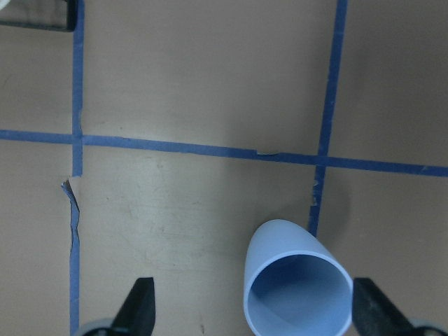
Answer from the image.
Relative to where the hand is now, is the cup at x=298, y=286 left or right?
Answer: right
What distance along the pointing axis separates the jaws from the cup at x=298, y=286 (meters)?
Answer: 0.135
